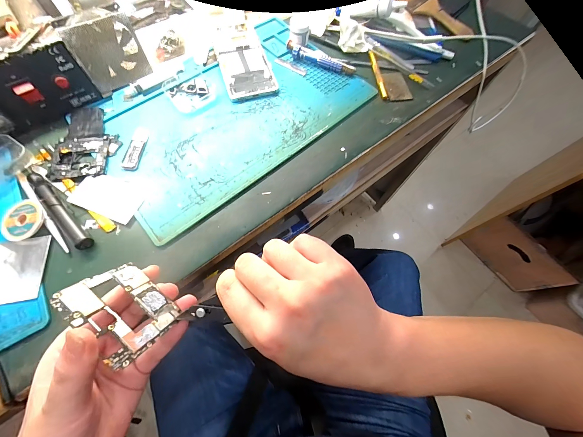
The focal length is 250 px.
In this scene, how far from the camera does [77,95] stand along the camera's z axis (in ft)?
1.066

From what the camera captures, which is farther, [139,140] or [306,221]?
[306,221]

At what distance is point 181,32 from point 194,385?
588mm

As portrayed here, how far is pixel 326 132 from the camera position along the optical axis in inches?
13.67

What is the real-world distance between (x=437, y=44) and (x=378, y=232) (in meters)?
0.827

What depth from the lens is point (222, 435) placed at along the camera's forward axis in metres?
0.375

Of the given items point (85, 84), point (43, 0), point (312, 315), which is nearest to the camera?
point (312, 315)

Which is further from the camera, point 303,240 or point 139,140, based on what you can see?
point 139,140

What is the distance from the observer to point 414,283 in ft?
1.735

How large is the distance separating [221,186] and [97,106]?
22.2 cm

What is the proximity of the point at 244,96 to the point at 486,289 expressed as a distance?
1283mm

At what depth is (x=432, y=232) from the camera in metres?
1.145

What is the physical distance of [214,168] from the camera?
0.316 metres

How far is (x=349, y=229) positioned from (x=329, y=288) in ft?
3.337

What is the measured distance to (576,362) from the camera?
19.4cm

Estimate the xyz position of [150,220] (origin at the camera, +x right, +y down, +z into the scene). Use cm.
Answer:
(-16.3, 0.2, 28.5)

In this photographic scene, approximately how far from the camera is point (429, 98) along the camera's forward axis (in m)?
0.383

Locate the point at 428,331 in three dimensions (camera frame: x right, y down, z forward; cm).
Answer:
(10.2, 8.4, 18.4)

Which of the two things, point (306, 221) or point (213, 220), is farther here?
point (306, 221)

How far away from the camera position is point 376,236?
1135mm

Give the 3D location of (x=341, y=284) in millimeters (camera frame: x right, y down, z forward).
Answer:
(32, 41, 155)

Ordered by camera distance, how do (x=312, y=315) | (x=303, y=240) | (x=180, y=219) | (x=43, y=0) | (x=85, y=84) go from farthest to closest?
(x=43, y=0), (x=85, y=84), (x=180, y=219), (x=303, y=240), (x=312, y=315)

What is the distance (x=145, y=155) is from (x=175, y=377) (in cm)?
35.8
